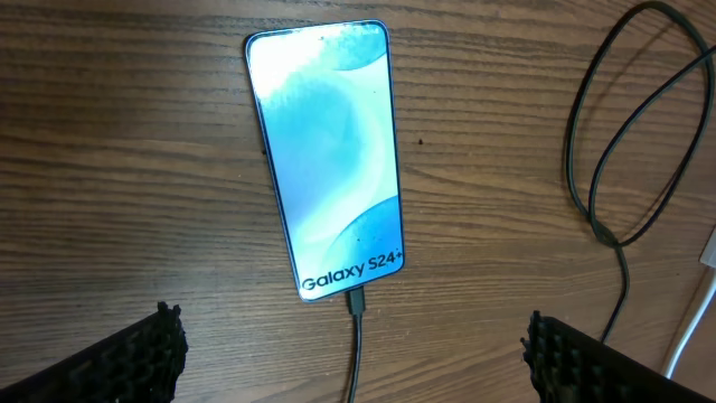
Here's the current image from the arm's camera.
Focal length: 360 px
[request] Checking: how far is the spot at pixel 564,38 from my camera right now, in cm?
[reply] 25.1
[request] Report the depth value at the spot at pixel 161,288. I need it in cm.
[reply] 20.1
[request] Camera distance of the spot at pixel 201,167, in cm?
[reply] 18.8
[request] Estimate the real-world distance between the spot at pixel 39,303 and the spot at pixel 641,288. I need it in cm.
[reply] 53.9
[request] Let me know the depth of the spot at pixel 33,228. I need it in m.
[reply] 0.169
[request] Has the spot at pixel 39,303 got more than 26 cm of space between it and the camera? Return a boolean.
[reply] false
